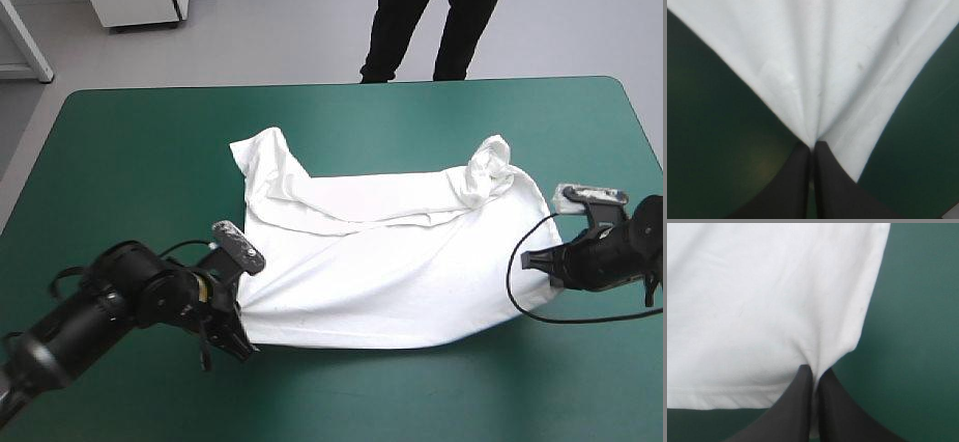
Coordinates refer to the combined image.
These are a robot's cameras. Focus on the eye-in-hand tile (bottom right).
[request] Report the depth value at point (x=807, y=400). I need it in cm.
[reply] 8.4 centimeters.
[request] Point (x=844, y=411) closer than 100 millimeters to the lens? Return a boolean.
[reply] True
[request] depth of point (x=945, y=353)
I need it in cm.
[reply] 21.0 centimeters.
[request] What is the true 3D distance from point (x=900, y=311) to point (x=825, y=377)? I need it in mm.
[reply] 137 millimeters.
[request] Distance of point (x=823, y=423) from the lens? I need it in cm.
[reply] 8.9 centimeters.
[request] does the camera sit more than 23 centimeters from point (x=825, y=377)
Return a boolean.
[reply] False
